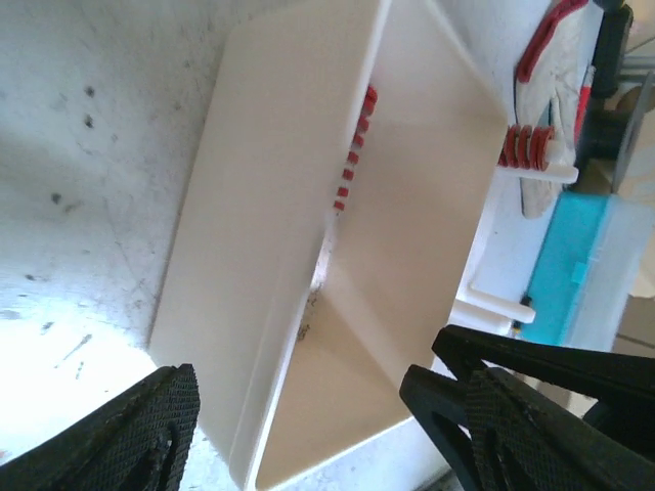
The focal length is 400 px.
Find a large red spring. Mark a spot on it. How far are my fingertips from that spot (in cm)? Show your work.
Where the fingertips would meet: at (336, 390), depth: about 9.5 cm
Large red spring: at (526, 142), depth: about 26.1 cm
Forward = object depth - fingertip depth = 26.1 - 9.5 = 16.6 cm
Right of the fingertips: about 12.6 cm
Down from the fingertips: about -10.5 cm
Total distance = sqrt(forward^2 + right^2 + down^2) = sqrt(16.6^2 + 12.6^2 + (-10.5)^2) = 23.3 cm
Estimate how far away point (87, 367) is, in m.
0.136
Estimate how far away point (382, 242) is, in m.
0.198
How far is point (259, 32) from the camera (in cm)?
12.0
